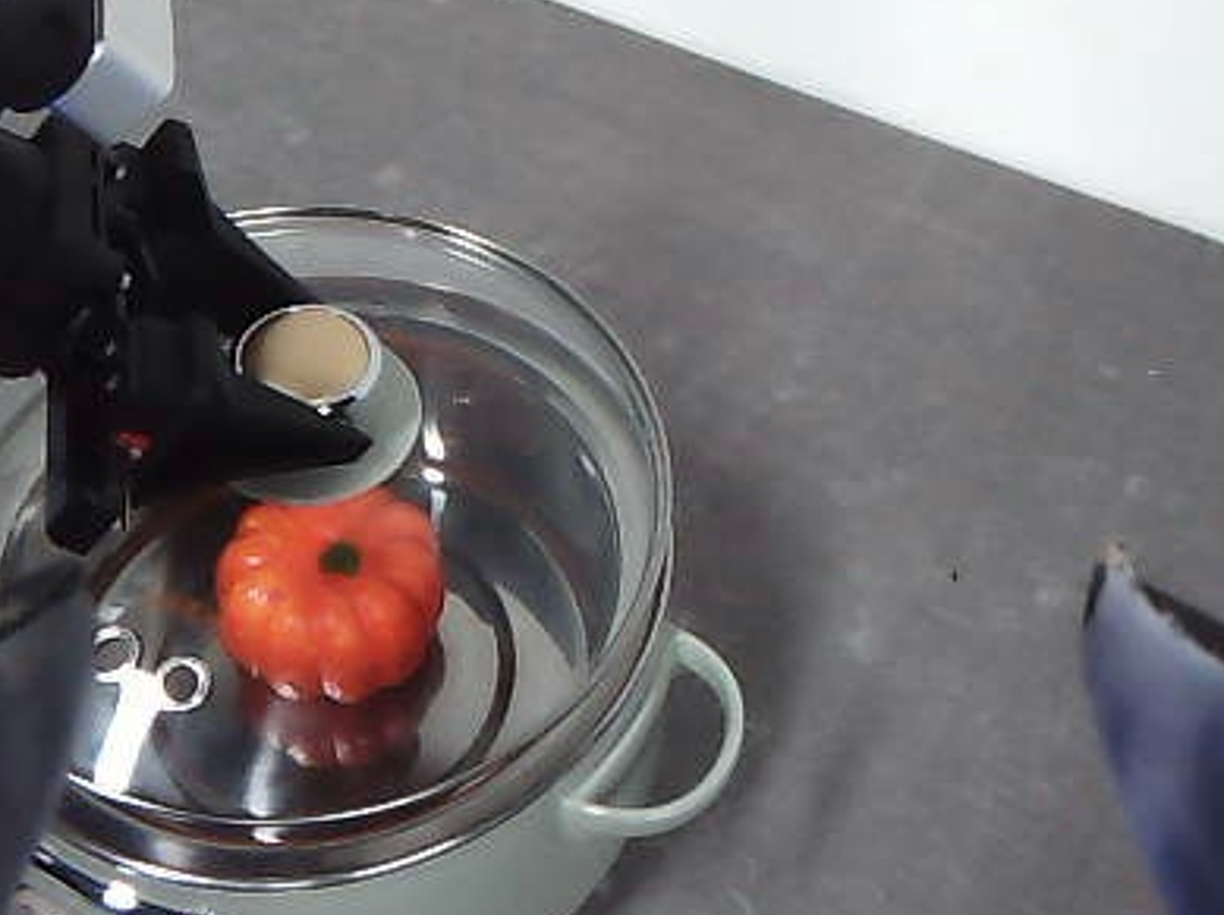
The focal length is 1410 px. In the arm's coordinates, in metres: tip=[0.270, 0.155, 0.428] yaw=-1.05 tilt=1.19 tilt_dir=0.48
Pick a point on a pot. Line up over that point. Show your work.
Pot: at (511, 900)
Going straight down, the gripper lands: below the picture
Gap right in the picture ≈ 0.007 m
Gap up in the picture ≈ 0.118 m
Picture right, in the arm's axes = (cos(yaw), sin(yaw)) = (cos(-1.05), sin(-1.05)) = (0.498, -0.867)
Picture up, in the arm's axes = (-sin(yaw), cos(yaw)) = (0.867, 0.498)
Move = gap right × picture right + gap up × picture up = 0.007 × (0.498, -0.867) + 0.118 × (0.867, 0.498) = (0.106, 0.053) m
New position = tip + move = (0.270, 0.155) + (0.106, 0.053) = (0.376, 0.208) m
Distance to move = √(0.106² + 0.053²) = 0.119 m
Lined up to begin with (within 0.02 m)? 0.119 ≥ 0.02, so no
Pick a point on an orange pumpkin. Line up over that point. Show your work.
Orange pumpkin: at (325, 589)
Going straight down, the gripper lands: below the picture
Gap right in the picture ≈ -0.063 m
Gap up in the picture ≈ 0.210 m
Picture right, in the arm's axes = (cos(yaw), sin(yaw)) = (cos(-1.05), sin(-1.05)) = (0.498, -0.867)
Picture up, in the arm's axes = (-sin(yaw), cos(yaw)) = (0.867, 0.498)
Move = gap right × picture right + gap up × picture up = -0.063 × (0.498, -0.867) + 0.210 × (0.867, 0.498) = (0.151, 0.159) m
New position = tip + move = (0.270, 0.155) + (0.151, 0.159) = (0.421, 0.314) m
Distance to move = √(0.151² + 0.159²) = 0.219 m
Lined up to begin with (within 0.02 m)? 0.219 ≥ 0.02, so no
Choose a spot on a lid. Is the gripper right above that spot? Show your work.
Lid: at (542, 429)
Going straight down, the gripper lands: below the picture
Gap right in the picture ≈ 0.008 m
Gap up in the picture ≈ 0.281 m
Picture right, in the arm's axes = (cos(yaw), sin(yaw)) = (cos(-1.05), sin(-1.05)) = (0.498, -0.867)
Picture up, in the arm's axes = (-sin(yaw), cos(yaw)) = (0.867, 0.498)
Move = gap right × picture right + gap up × picture up = 0.008 × (0.498, -0.867) + 0.281 × (0.867, 0.498) = (0.248, 0.133) m
New position = tip + move = (0.270, 0.155) + (0.248, 0.133) = (0.518, 0.288) m
Distance to move = √(0.248² + 0.133²) = 0.281 m
Lined up (within 0.02 m)? 0.281 ≥ 0.02, so no
